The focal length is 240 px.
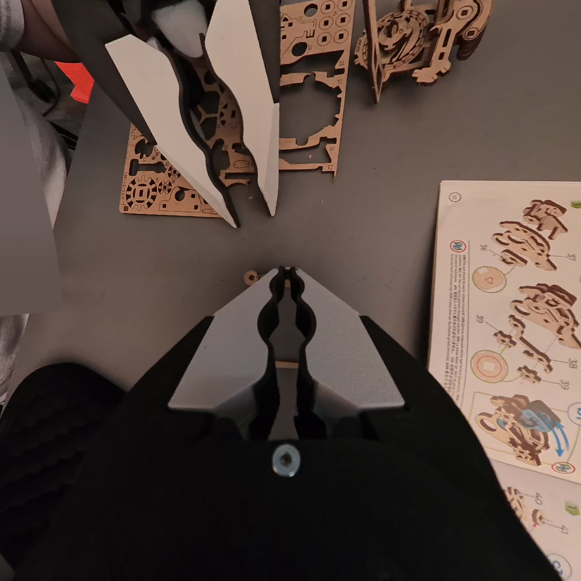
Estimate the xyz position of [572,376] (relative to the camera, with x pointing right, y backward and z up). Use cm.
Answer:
(12.6, -10.9, -3.8)

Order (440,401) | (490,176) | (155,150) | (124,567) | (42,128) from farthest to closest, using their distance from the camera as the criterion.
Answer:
(42,128) → (155,150) → (490,176) → (440,401) → (124,567)

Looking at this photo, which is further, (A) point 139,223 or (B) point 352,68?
(A) point 139,223

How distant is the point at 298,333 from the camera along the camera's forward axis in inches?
6.31

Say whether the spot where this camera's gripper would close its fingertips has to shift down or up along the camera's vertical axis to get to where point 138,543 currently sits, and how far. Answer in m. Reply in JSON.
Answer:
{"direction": "down", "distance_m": 0.055}

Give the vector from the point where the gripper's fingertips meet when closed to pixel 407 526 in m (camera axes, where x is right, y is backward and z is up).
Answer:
(0.022, 0.111, -0.053)

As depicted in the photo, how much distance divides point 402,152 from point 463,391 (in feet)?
0.486

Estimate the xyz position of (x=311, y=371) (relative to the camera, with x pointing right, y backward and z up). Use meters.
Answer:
(0.006, -0.073, -0.024)

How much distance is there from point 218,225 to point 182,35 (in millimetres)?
103

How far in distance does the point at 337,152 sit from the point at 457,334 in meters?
0.137

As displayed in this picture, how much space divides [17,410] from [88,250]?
0.441 feet

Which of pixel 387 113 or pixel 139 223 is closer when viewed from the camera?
pixel 387 113

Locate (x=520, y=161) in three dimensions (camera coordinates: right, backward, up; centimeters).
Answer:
(13.5, -14.3, 7.6)

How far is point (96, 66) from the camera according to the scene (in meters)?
0.114

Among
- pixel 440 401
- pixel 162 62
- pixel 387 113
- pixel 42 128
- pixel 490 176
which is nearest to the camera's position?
pixel 440 401

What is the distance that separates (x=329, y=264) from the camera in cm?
16.3

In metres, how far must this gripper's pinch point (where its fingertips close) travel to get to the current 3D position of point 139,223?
0.149

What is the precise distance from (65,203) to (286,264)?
240 millimetres

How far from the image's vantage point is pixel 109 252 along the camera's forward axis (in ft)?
0.706

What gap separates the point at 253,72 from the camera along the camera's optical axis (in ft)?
0.395

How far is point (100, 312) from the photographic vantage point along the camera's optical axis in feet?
0.677

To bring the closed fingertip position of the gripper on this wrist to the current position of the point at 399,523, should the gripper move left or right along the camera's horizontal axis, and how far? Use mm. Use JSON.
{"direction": "right", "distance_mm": 20}

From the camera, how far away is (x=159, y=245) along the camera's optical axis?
20.2 cm

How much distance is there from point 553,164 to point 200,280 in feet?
0.762

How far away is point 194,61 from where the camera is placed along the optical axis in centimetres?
19.6

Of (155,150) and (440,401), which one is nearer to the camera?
(440,401)

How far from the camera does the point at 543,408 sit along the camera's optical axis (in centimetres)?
11.0
